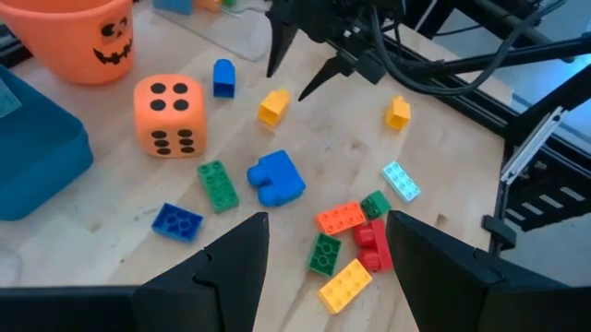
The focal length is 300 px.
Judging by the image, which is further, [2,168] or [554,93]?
[554,93]

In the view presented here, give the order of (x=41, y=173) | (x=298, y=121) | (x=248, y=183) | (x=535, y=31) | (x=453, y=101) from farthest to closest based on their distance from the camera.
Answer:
(x=535, y=31) → (x=453, y=101) → (x=298, y=121) → (x=248, y=183) → (x=41, y=173)

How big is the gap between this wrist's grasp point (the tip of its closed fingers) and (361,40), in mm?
280

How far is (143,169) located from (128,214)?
0.203ft

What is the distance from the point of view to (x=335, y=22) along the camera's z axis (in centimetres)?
27.6

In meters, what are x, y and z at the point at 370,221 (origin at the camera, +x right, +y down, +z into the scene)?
(0.098, 0.071, 0.403)

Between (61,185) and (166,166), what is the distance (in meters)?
0.115

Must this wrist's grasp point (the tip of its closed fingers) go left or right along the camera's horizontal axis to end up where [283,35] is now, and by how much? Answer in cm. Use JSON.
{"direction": "left", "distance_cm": 2.6}

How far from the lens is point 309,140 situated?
47.1 cm

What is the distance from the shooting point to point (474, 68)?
526 mm

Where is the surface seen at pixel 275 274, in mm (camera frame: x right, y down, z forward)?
(-27, 127, 361)

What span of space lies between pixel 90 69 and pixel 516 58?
638 mm

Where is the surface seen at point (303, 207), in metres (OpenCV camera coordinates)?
(0.008, 0.054, 0.412)

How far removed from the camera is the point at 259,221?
9.4 centimetres

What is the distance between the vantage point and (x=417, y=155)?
51.3cm

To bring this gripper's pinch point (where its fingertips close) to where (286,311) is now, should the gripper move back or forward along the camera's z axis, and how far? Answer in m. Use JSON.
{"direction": "forward", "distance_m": 0.234}

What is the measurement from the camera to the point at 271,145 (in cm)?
45.0

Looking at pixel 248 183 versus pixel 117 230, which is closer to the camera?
pixel 117 230

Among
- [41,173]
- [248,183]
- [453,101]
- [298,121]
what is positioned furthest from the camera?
[453,101]

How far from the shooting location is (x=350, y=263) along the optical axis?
1.215ft

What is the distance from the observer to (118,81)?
1.430 ft

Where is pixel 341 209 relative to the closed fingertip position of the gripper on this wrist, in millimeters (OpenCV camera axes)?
(48, 36, 294)

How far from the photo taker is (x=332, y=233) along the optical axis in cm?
38.5

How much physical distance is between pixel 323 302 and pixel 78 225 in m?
0.294

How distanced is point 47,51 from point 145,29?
0.185 metres

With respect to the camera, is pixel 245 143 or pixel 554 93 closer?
pixel 245 143
